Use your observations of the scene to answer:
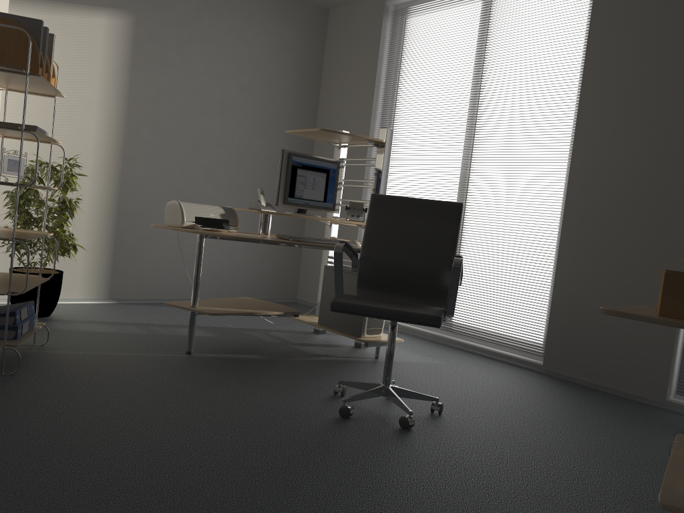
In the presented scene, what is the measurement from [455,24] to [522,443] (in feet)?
11.8

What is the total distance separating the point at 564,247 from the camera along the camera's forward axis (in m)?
4.02

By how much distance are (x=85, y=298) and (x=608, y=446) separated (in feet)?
12.7

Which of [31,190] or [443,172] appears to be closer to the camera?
[31,190]

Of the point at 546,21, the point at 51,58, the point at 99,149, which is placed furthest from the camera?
the point at 99,149

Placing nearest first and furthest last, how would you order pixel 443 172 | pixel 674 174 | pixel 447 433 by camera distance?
pixel 447 433 → pixel 674 174 → pixel 443 172

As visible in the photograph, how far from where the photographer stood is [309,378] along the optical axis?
10.7 ft

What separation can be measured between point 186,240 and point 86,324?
4.81 ft

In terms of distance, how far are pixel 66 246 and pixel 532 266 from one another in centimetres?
327

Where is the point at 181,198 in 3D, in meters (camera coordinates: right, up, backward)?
(-1.40, 0.51, -5.18)

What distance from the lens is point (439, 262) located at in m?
2.96

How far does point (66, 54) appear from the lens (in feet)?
14.5

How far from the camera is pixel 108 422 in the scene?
7.55 feet

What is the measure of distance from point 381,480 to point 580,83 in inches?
125

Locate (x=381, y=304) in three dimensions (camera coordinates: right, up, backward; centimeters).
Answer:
(17, -21, -257)

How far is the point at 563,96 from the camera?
4.27 metres

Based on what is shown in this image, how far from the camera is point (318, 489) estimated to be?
6.34 ft

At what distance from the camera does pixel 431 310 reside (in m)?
2.55

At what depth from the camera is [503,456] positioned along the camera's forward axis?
243cm

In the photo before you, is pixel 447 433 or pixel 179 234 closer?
pixel 447 433

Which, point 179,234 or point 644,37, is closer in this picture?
point 644,37

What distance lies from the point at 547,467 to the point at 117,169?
12.8ft

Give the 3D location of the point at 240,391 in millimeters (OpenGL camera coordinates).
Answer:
(-495, -658, -2895)
